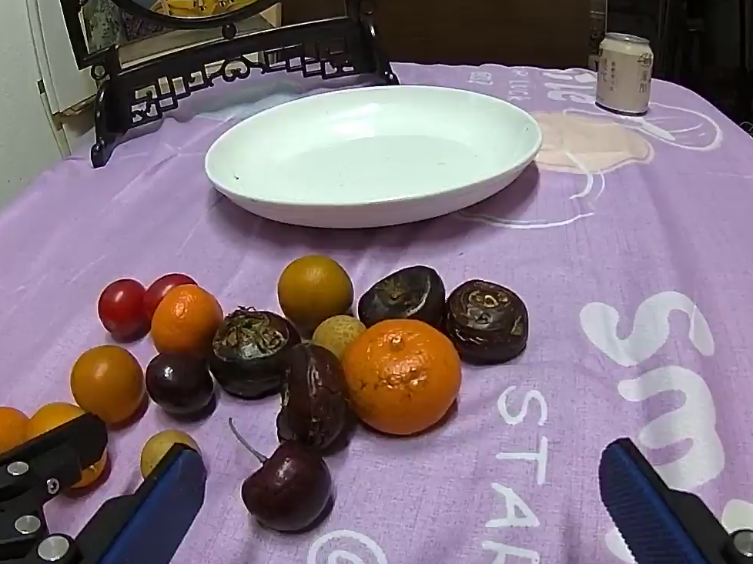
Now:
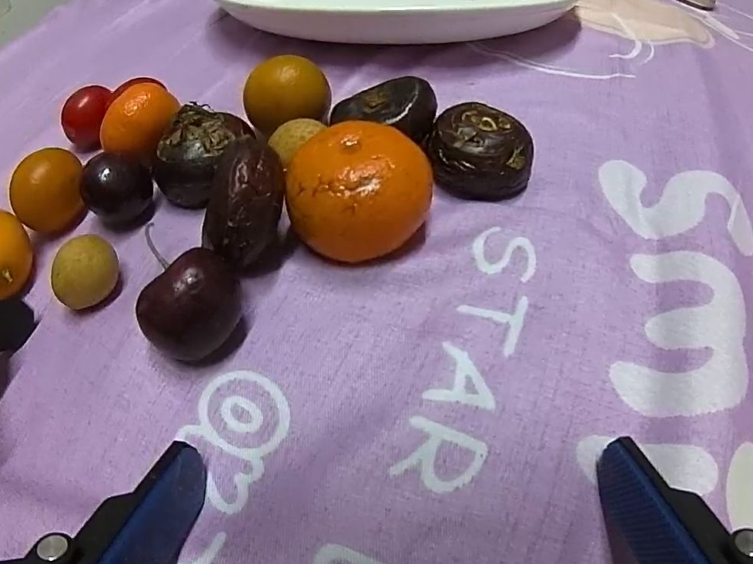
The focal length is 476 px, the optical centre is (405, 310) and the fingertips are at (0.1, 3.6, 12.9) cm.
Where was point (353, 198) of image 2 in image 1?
[408, 388]
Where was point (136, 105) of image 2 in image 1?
[184, 307]
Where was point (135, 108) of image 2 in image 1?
[184, 310]
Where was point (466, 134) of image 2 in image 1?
[475, 313]
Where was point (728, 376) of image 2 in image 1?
[708, 457]
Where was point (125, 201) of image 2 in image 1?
[192, 395]
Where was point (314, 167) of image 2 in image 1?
[371, 366]
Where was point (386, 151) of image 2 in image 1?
[424, 346]
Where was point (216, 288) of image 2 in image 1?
[313, 474]
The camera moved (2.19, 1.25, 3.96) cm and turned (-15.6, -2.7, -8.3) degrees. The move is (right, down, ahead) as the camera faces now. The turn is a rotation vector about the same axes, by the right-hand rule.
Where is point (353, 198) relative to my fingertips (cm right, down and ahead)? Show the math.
In image 1: (408, 388)
Lens distortion: small
Without the rotation = (408, 388) rotated by (15.6, 2.7, 8.3) degrees = (429, 259)
Parallax in x = 429 - 353 = 76 px
Pixels from centre = 429 - 405 = 24 px
Depth = (focal length * move right - pixels from centre * move ahead) / parallax = (476 * 2.19 - 24 * 3.96) / 76 = (1042.44 - 95.04) / 76 = 947.4 / 76 = 12.5 cm
Right of the camera = (x - centre x) * depth / focal length = (353 - 405) * 12.5 / 476 = -1.4 cm
Down from the camera = (y - centre y) * depth / focal length = (198 - 310) * 12.5 / 476 = -2.9 cm
Offset = (right, down, depth) - fingertips = (-1.4, -2.9, 12.5) - (0.1, 3.6, 12.9) = (-1.5, -6.5, -0.4) cm
Would the fingertips close on that exact spot? no
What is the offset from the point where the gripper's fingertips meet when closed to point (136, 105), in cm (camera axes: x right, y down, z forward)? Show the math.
In image 1: (184, 307)
Lens distortion: too large to triangulate
Depth by eye ~ 15.3 cm
Right of the camera ~ -10.6 cm
Down from the camera ~ -8.1 cm
Offset = (right, down, depth) - fingertips = (-10.6, -8.1, 15.3) - (0.1, 3.6, 12.9) = (-10.7, -11.7, 2.4) cm
Would the fingertips close on that exact spot? no
